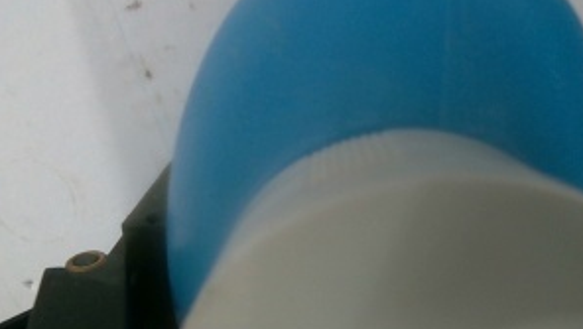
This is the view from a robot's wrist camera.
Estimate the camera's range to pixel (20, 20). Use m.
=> About 0.205 m
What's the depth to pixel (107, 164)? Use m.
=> About 0.224 m
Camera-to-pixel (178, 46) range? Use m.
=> About 0.203 m
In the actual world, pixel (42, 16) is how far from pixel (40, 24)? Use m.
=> About 0.004 m
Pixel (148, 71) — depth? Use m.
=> About 0.208 m
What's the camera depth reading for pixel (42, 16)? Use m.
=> About 0.204 m
